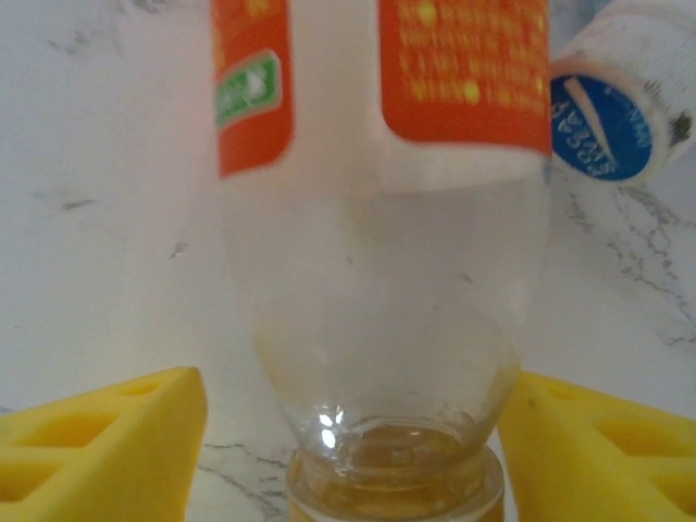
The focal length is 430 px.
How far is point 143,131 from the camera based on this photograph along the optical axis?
10.0 cm

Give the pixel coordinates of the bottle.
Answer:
(381,272)

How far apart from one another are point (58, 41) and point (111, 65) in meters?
0.012

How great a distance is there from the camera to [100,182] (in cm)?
9.9

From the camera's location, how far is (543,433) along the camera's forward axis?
0.074 metres

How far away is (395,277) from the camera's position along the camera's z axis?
6.4 centimetres

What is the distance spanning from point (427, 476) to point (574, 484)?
0.023 metres

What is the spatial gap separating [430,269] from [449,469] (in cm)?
3.6

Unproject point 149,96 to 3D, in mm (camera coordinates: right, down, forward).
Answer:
(-47, -39, 100)

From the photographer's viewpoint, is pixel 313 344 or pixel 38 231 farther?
pixel 38 231

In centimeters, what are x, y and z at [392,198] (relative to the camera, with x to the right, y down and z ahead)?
(0.7, -0.9, 6.1)

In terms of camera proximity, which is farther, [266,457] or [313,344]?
[266,457]

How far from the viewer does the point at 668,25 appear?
0.073 metres

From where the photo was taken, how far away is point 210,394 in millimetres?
104

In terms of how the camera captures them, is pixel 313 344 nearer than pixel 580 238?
Yes

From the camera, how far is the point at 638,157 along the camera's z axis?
3.09 inches

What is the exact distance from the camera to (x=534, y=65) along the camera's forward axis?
6.7cm

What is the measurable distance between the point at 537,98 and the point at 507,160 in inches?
0.51
